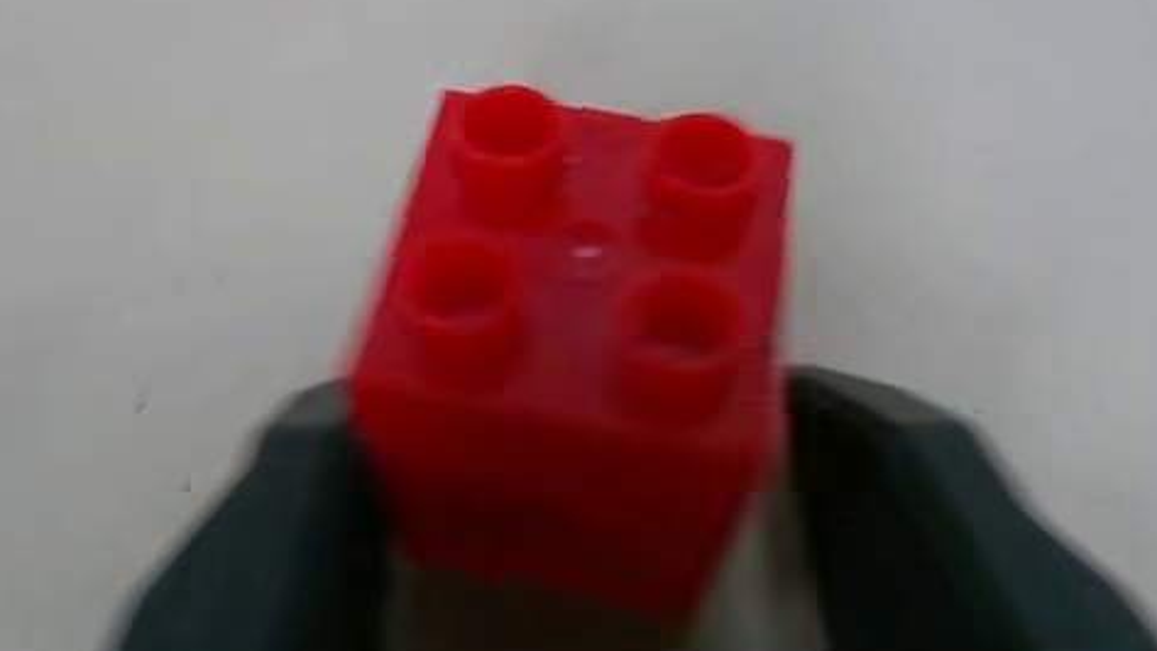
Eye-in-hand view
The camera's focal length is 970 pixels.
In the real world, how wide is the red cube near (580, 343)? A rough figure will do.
about 0.03 m
